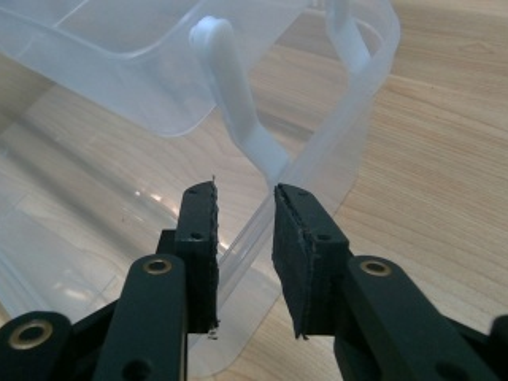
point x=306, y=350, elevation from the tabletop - 0.0 cm.
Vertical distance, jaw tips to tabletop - 10.0 cm.
